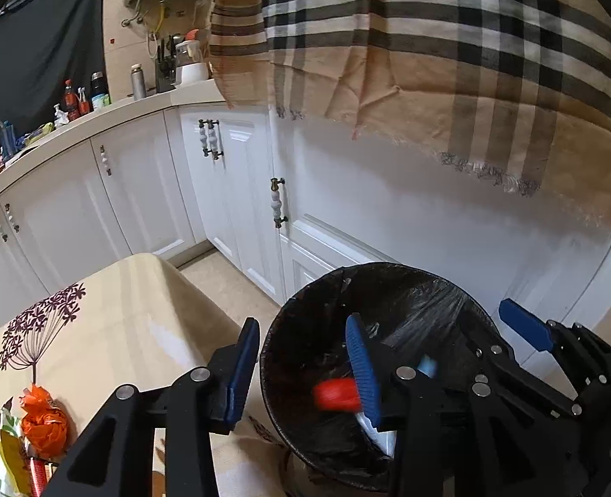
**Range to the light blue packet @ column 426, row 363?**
29.3 cm.

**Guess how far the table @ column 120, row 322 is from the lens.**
17.8 cm.

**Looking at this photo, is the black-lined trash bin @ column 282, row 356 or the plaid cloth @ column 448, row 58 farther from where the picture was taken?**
The black-lined trash bin.

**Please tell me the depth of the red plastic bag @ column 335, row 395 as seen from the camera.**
26.6 cm.

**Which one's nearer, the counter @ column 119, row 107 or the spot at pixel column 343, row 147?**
The spot at pixel column 343, row 147.

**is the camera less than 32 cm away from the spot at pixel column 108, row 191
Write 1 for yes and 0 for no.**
0

